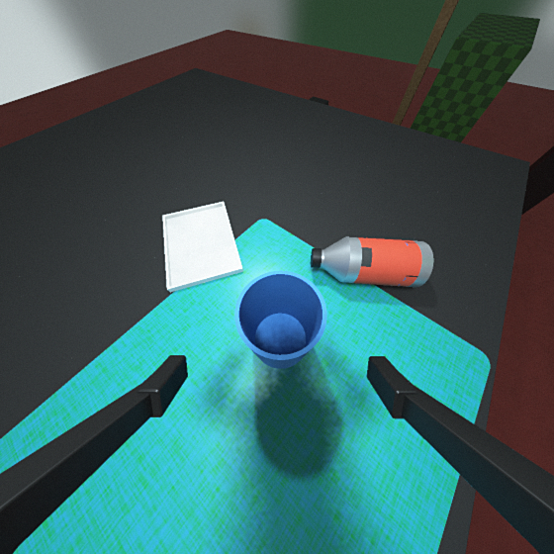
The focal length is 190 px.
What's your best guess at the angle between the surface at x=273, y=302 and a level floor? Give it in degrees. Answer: 90
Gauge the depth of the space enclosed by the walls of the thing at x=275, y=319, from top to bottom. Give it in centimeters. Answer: 11.8
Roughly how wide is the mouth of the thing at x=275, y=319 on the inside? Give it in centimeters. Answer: 7.2
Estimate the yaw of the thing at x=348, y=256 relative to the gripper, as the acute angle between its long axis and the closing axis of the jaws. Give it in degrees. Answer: 5
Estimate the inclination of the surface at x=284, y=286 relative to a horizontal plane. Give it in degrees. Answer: 90
